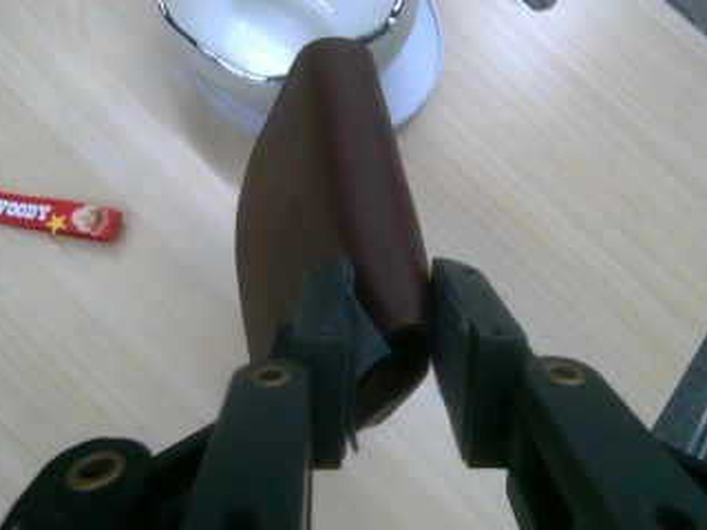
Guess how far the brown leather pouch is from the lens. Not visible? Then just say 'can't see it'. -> About 0.105 m
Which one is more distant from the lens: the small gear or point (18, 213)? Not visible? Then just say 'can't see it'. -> can't see it
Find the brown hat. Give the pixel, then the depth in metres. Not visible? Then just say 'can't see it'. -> can't see it
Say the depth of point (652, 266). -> About 0.320 m
